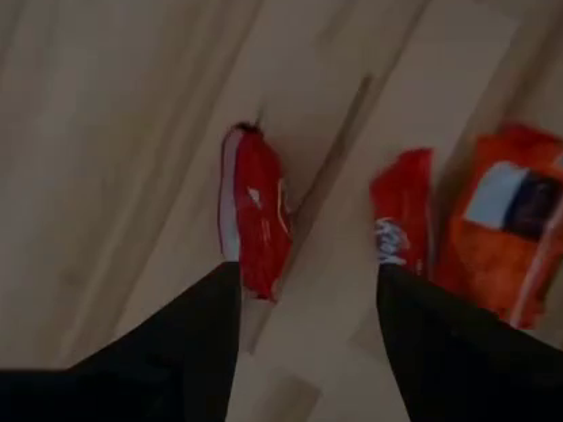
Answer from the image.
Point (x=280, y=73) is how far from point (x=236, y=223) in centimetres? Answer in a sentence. The distance separating point (x=236, y=223) and point (x=280, y=73) is roughly 7.7 cm.
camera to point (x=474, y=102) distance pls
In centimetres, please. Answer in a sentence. In camera coordinates, point (x=474, y=102) has a depth of 21.2 cm.
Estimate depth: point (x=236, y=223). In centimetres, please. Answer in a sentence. In this image, the depth of point (x=236, y=223) is roughly 21.2 cm.
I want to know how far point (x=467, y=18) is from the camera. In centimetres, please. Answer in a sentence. The picture puts point (x=467, y=18) at a depth of 20.8 cm.
